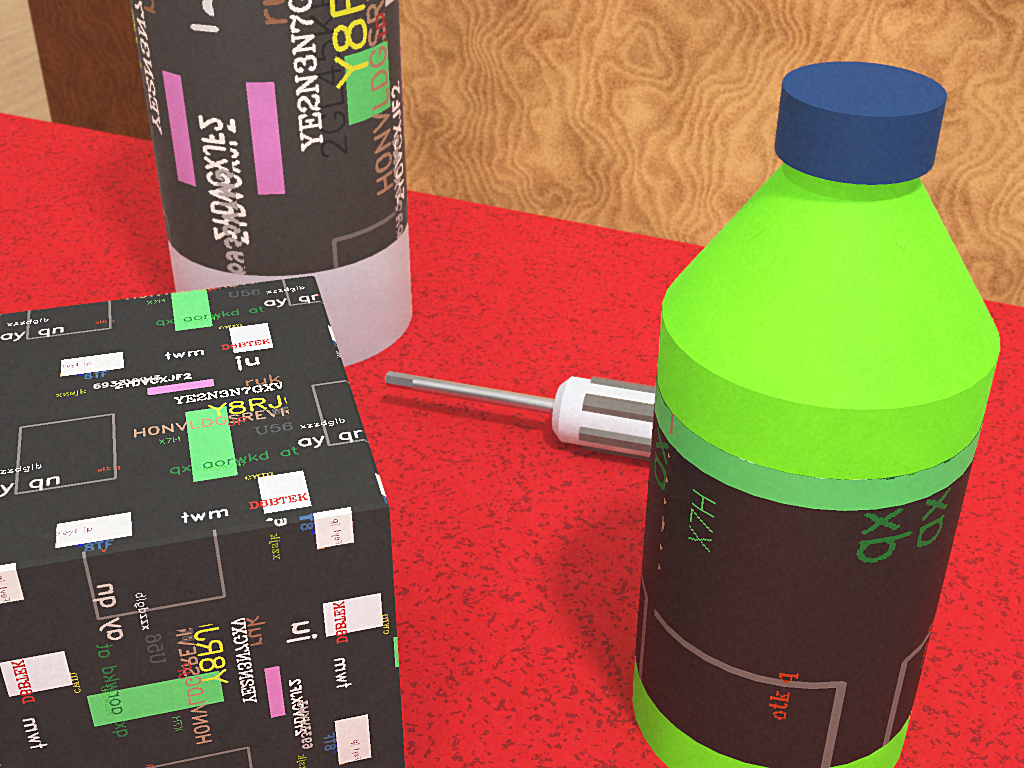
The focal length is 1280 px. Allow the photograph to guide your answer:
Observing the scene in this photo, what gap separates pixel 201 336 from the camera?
0.29m

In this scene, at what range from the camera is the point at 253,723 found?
0.26 meters

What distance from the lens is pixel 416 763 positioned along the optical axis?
310 millimetres

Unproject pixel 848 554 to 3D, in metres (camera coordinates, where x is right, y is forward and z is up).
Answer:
(0.067, 0.255, -0.034)

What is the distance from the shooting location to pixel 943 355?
241 mm

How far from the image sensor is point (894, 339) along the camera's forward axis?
0.779 ft

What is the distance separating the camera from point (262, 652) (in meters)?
0.25

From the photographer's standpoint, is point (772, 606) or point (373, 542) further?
point (772, 606)

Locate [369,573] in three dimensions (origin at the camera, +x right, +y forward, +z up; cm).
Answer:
(-2.8, 24.8, -3.7)

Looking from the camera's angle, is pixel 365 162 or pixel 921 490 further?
pixel 365 162

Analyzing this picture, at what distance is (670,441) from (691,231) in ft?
1.66

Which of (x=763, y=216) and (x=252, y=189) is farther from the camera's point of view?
(x=252, y=189)

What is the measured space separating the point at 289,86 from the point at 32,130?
1.014ft

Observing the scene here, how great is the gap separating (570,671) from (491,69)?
0.50 meters

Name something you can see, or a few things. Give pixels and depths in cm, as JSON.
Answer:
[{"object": "screwdriver", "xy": [573, 409], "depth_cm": 40.8}]

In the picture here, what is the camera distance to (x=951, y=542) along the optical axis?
0.27 meters

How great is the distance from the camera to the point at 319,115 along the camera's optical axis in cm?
41.0

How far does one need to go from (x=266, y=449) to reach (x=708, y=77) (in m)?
0.51
